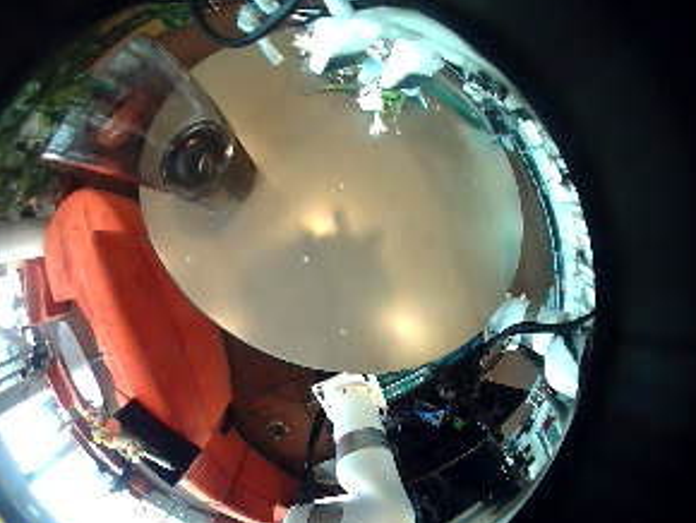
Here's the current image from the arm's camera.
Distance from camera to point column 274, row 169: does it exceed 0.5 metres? No.
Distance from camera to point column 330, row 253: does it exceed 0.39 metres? No.
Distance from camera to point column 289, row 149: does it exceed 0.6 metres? No.
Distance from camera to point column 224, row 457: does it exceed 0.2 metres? Yes.
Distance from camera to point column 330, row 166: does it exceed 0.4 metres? No.
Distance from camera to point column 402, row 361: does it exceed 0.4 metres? No.
